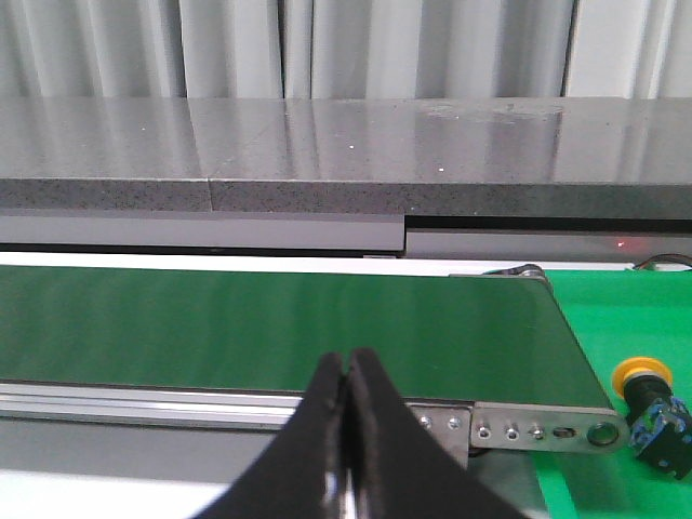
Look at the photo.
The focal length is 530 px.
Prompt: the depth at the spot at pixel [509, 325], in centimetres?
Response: 36.4 centimetres

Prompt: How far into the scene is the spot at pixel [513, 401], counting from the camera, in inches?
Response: 11.5 inches

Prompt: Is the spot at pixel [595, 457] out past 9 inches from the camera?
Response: yep

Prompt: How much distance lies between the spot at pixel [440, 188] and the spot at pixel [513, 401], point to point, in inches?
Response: 12.8 inches

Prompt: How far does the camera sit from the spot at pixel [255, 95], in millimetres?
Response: 1210 millimetres

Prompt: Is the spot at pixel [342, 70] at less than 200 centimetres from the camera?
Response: yep

